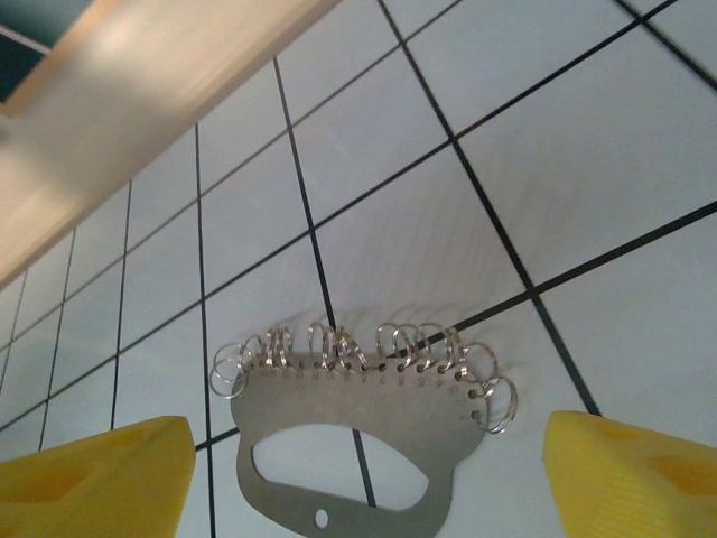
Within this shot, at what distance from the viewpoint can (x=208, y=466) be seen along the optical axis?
9.97 inches

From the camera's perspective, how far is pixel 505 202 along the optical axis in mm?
211

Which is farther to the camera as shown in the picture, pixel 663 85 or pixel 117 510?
pixel 663 85

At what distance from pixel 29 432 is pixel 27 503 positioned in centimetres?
41.5

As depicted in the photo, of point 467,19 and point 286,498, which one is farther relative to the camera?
point 467,19

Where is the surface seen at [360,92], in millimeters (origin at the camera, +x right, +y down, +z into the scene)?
(1, -124, 303)

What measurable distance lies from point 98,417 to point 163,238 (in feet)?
0.489

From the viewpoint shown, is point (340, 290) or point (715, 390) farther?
point (340, 290)

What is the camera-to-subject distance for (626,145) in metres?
0.190

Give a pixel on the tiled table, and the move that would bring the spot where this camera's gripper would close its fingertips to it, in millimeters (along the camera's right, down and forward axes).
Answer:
[560, 146], offset (93, -94, 113)

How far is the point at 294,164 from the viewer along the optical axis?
0.313 metres

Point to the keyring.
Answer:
(359, 398)

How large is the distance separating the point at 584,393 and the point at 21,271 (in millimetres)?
638

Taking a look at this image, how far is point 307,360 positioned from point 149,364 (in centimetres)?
14.9

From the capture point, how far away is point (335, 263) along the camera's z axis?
257 mm

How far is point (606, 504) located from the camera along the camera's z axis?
7.1cm

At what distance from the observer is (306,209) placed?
0.288m

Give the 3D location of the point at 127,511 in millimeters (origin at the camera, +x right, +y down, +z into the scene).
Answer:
(-37, 38, 70)

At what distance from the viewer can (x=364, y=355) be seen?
0.731 feet
